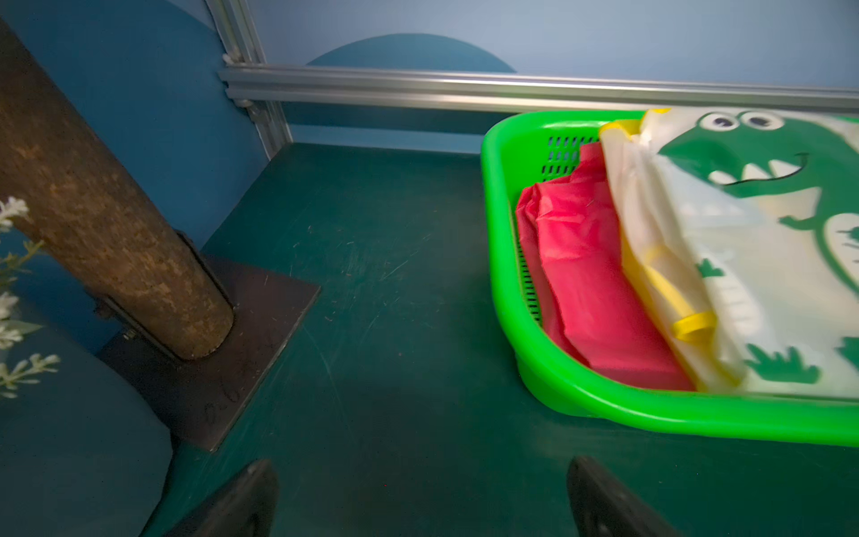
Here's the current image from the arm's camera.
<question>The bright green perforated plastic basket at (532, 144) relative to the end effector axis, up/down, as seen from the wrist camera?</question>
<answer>66 mm up</answer>
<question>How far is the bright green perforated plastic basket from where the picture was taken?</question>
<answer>Approximately 281 mm</answer>
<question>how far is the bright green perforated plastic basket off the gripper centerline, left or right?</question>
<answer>100 mm right</answer>
